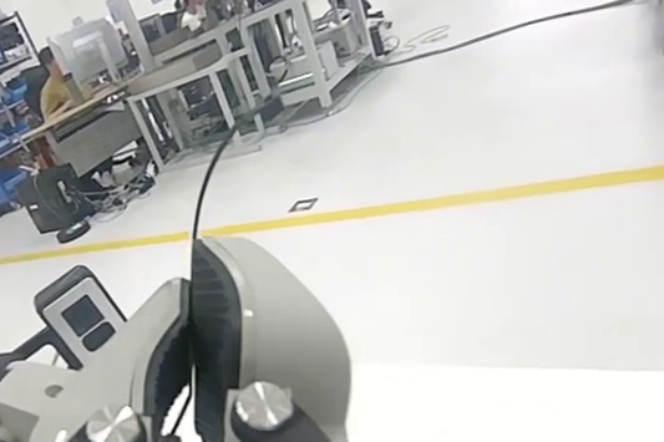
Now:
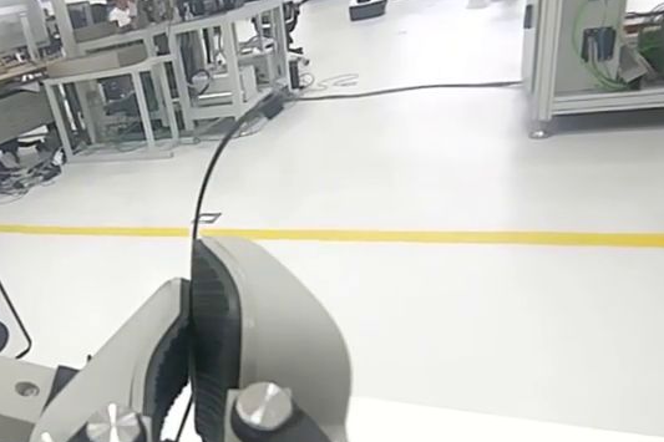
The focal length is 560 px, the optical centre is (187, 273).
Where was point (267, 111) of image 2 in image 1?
[353, 84]
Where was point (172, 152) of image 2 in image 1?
[259, 145]
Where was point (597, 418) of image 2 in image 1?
out of view
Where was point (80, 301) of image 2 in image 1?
hidden
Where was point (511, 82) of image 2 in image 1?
out of view
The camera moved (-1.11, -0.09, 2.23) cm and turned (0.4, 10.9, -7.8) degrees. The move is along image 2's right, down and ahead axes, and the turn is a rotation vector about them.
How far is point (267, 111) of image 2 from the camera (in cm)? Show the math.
In image 1: (353, 84)
Lens distortion: small
Corrected for the turn = (353, 84) rotated by (-0.4, -10.9, 7.8) degrees = (265, 112)
Shift in x = 265 − 267 = -2 px, too small to triangulate
Estimated depth ≈ 421.4 cm
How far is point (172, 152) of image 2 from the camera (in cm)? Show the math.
In image 1: (259, 145)
Lens distortion: small
Corrected for the turn = (259, 145) rotated by (-0.4, -10.9, 7.8) degrees = (169, 154)
Shift in x = 169 − 172 = -3 px, too small to triangulate
Estimated depth ≈ 388.7 cm
